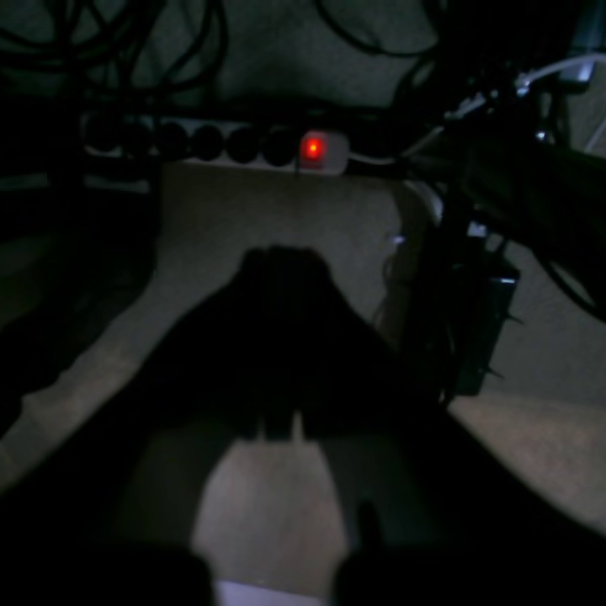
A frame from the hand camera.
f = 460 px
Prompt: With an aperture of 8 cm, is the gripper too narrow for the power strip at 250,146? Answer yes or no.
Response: No

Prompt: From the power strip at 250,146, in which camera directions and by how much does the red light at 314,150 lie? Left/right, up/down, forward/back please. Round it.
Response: 7 cm right, 1 cm down, 1 cm back

